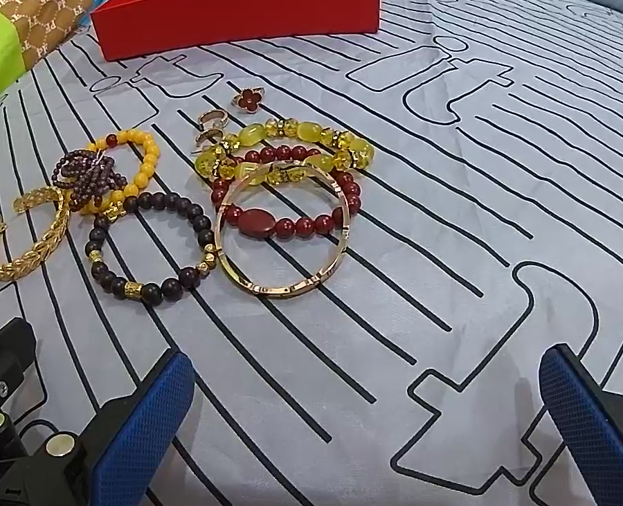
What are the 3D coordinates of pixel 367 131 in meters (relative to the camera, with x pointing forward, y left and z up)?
(0.212, -0.028, 0.062)

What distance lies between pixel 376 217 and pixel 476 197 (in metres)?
0.045

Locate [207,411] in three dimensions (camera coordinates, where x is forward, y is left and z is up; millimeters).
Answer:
(128, 34, -50)

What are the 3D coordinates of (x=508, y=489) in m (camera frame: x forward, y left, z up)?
(0.100, -0.054, -0.069)

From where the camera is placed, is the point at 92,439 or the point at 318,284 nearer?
the point at 92,439

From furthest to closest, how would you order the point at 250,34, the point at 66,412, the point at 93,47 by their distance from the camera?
the point at 93,47 → the point at 250,34 → the point at 66,412

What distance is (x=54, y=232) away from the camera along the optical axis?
0.608ft

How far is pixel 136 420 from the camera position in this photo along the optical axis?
3.35 inches

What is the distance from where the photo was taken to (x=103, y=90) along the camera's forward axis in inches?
11.13

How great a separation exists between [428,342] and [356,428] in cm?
3.8

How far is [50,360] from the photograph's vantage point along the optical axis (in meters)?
0.144

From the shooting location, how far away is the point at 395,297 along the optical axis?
149 mm

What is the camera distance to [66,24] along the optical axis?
402 millimetres

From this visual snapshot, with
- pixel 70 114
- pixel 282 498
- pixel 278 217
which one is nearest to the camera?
pixel 282 498

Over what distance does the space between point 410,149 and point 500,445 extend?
0.140m

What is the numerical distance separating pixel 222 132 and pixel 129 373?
0.443 feet

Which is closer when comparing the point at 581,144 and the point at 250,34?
the point at 581,144

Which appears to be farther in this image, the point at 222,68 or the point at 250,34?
the point at 250,34

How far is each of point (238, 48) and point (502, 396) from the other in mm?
288

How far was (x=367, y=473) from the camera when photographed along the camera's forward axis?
0.110 meters

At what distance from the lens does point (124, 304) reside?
0.522 ft

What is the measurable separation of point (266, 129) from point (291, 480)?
166 millimetres

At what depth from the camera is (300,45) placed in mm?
285
